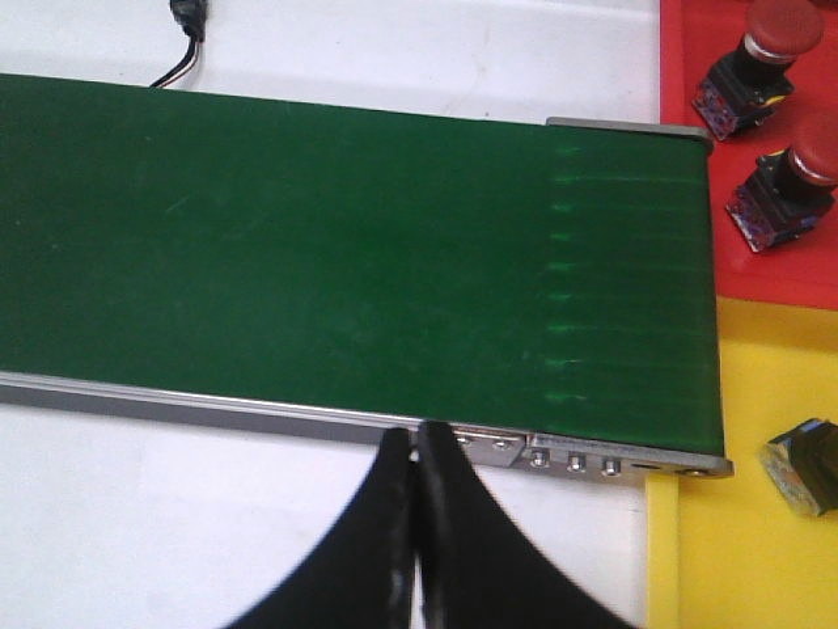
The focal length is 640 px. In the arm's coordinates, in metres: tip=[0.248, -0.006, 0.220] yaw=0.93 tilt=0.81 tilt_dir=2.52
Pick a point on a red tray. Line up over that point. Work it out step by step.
Red tray: pixel (795, 274)
Going straight down, the gripper lands at: (437, 545)
Gap right in the image ≈ 0.195 m
Gap up in the image ≈ 0.140 m
Image right, in the arm's axes = (cos(yaw), sin(yaw)) = (cos(0.93), sin(0.93)) = (0.598, 0.802)
Image up, in the arm's axes = (-sin(yaw), cos(yaw)) = (-0.802, 0.598)
Move = gap right × image right + gap up × image up = 0.195 × (0.598, 0.802) + 0.140 × (-0.802, 0.598) = (0.004, 0.240) m
Goal = tip + move = (0.248, -0.006) + (0.004, 0.240) = (0.252, 0.234) m
Length of the move = √(0.004² + 0.240²) = 0.240 m
Lined up before the move (within 0.02 m)? 0.240 ≥ 0.02, so no
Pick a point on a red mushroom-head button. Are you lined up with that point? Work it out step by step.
Red mushroom-head button: pixel (787, 26)
Going straight down, the gripper lands at: (437, 545)
Gap right in the image ≈ 0.178 m
Gap up in the image ≈ 0.235 m
Image right, in the arm's axes = (cos(yaw), sin(yaw)) = (cos(0.93), sin(0.93)) = (0.598, 0.802)
Image up, in the arm's axes = (-sin(yaw), cos(yaw)) = (-0.802, 0.598)
Move = gap right × image right + gap up × image up = 0.178 × (0.598, 0.802) + 0.235 × (-0.802, 0.598) = (-0.082, 0.283) m
Goal = tip + move = (0.248, -0.006) + (-0.082, 0.283) = (0.166, 0.277) m
Length of the move = √((-0.082)² + 0.283²) = 0.295 m
Lined up (within 0.02 m)? 0.295 ≥ 0.02, so no
